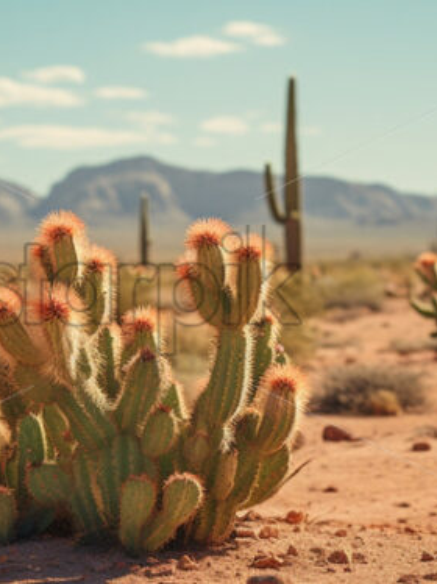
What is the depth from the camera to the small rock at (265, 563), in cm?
483.6
